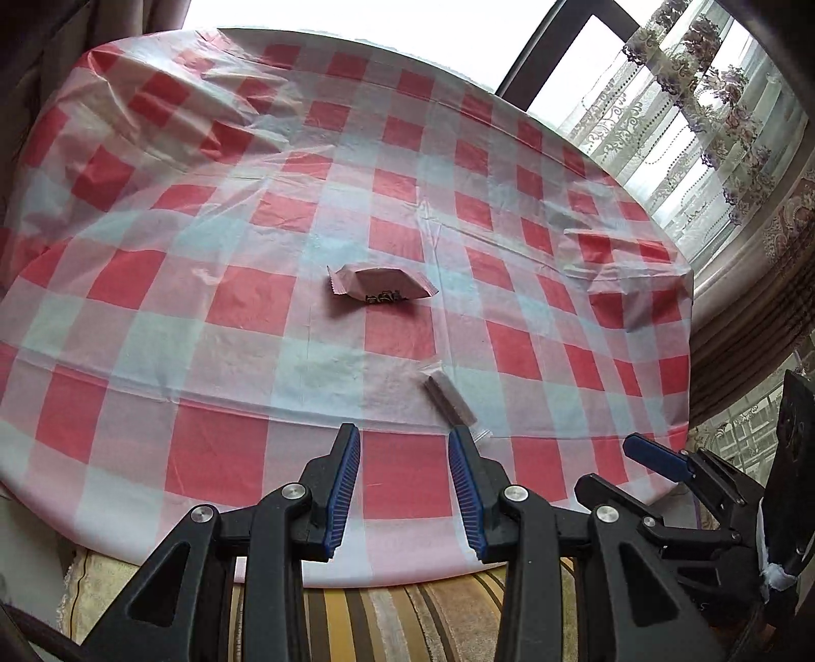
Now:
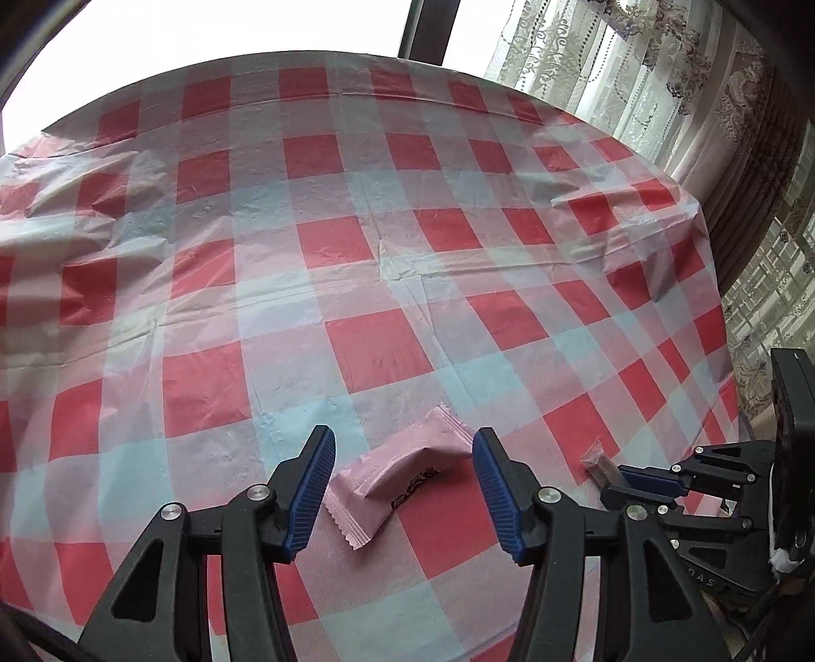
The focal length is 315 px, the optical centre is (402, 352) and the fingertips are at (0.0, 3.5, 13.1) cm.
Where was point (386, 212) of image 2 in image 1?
[436, 185]
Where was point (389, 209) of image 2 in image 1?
[439, 184]
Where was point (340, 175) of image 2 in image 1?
[415, 153]
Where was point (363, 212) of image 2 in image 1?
[421, 179]
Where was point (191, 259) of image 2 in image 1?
[300, 158]
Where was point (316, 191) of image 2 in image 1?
[396, 155]
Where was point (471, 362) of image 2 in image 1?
[450, 272]
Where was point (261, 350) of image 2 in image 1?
[327, 212]
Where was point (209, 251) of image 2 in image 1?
[314, 159]
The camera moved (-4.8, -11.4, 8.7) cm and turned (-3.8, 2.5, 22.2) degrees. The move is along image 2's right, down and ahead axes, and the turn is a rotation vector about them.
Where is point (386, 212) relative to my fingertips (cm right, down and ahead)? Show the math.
In image 1: (436, 185)
Lens distortion: too large to triangulate
Depth ≈ 27.2 cm
Right of the camera ≈ -1.4 cm
Down from the camera ≈ -13.1 cm
From the fingertips = (right, down, depth) − fingertips = (-1.4, -13.1, 27.2) − (0.0, 3.5, 13.1) = (-1.4, -16.6, 14.1) cm
Between the fingers? no
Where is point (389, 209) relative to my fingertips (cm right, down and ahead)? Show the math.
In image 1: (439, 184)
Lens distortion: too large to triangulate
Depth ≈ 27.5 cm
Right of the camera ≈ -1.2 cm
Down from the camera ≈ -13.5 cm
From the fingertips = (right, down, depth) − fingertips = (-1.2, -13.5, 27.5) − (0.0, 3.5, 13.1) = (-1.2, -17.0, 14.4) cm
Between the fingers? no
